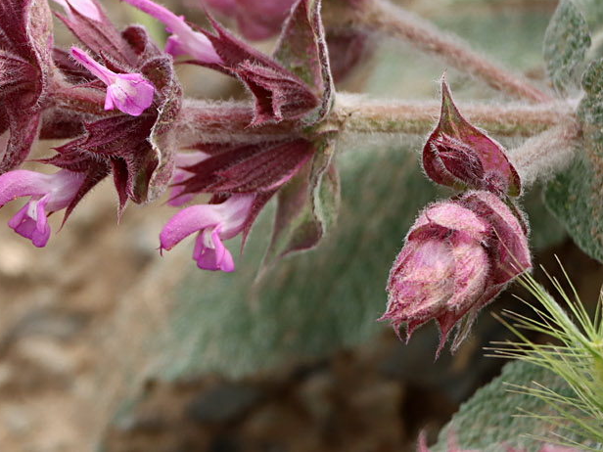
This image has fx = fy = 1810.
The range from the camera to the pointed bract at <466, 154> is 23.7 cm.
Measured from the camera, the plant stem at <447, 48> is 28.1 cm away.
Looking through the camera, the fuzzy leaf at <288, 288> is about 32.1 cm away.
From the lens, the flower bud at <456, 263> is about 22.7 cm away.
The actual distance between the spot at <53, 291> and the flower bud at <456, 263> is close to 20.0 cm.
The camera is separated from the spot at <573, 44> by 26.3 cm.
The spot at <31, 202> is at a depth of 23.6 cm.
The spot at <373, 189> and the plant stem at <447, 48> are 4.6 cm apart.
